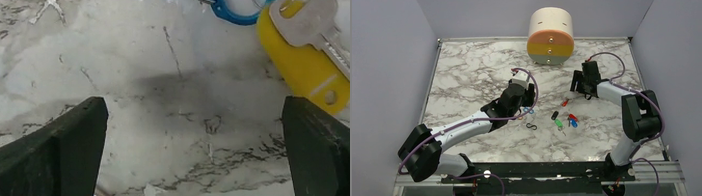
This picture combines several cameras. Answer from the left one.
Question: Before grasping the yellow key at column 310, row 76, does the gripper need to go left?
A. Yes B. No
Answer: B.

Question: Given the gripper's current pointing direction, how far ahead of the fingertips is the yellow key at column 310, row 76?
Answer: 0.4 inches.

